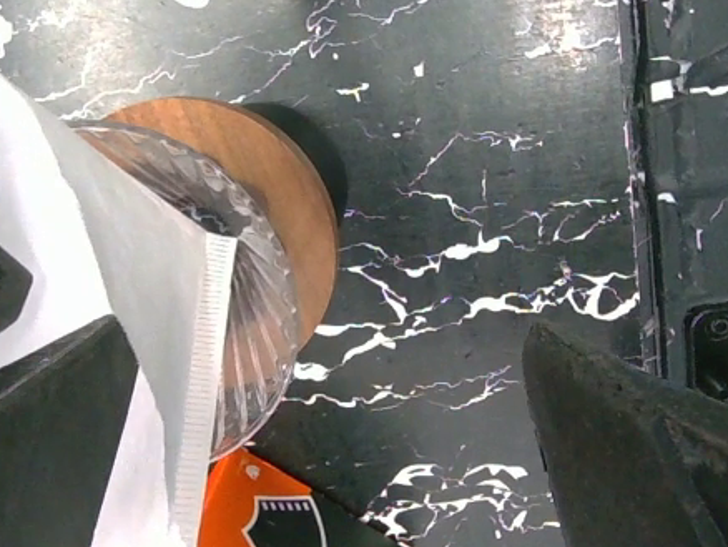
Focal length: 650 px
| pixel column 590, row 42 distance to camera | 12.5 inches |
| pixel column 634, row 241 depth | 13.6 inches |
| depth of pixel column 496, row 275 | 14.0 inches |
